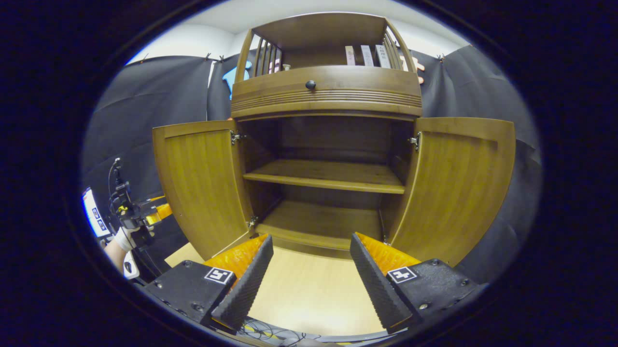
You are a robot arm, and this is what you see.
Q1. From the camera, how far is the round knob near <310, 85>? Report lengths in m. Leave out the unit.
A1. 0.32

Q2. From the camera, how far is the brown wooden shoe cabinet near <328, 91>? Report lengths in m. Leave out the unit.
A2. 0.33

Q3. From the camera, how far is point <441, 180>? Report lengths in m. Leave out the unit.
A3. 0.21

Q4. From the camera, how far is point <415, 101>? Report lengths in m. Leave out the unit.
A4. 0.28

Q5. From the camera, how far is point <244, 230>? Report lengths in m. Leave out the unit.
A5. 0.57

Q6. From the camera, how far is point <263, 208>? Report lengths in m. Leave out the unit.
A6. 0.70

